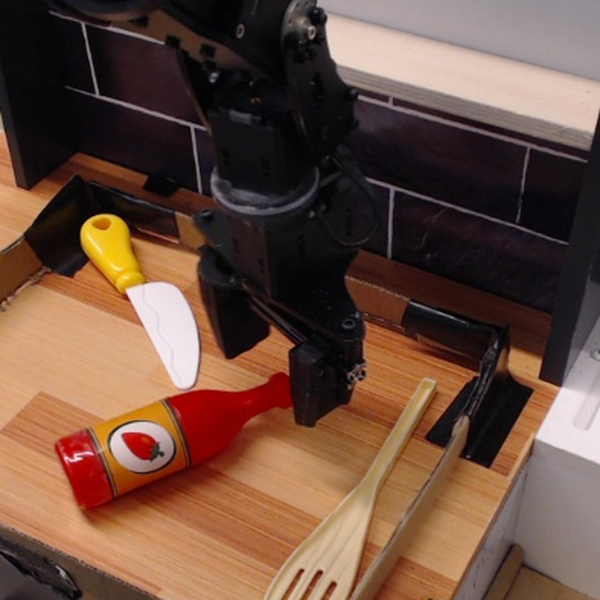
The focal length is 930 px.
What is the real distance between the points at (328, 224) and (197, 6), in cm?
12.5
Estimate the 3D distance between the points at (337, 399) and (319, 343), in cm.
4.9
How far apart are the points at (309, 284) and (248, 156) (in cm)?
6.5
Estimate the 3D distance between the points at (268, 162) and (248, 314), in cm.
11.6
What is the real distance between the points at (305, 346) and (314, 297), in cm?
2.0
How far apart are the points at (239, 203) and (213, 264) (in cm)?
7.0
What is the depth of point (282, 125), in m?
0.31
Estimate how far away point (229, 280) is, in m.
0.40
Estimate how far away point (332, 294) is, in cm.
36.4
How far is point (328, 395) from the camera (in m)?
0.40
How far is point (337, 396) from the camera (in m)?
0.41
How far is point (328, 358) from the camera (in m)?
0.36
